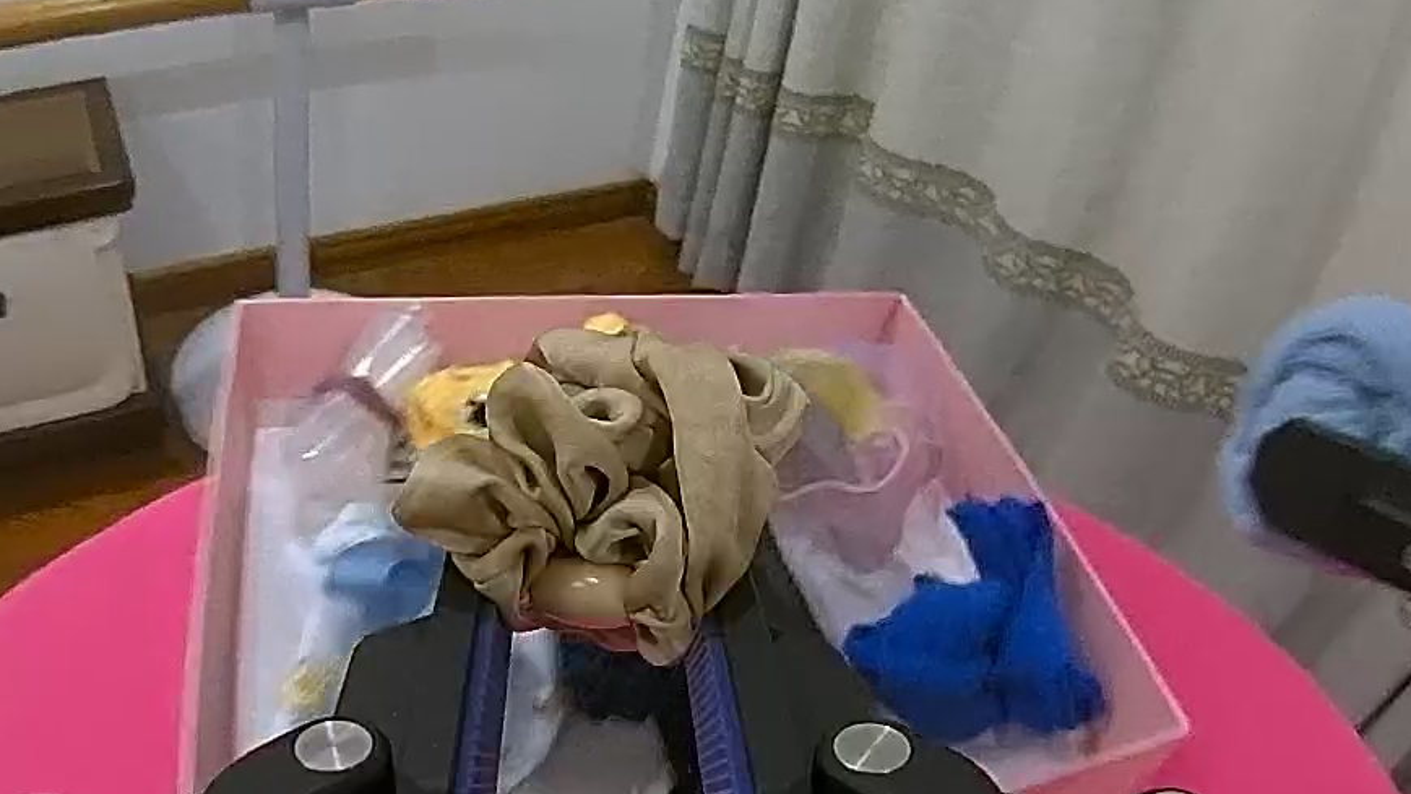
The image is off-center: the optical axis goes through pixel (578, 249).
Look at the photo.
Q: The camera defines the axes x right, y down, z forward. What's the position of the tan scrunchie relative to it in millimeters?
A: 2, 21, 105
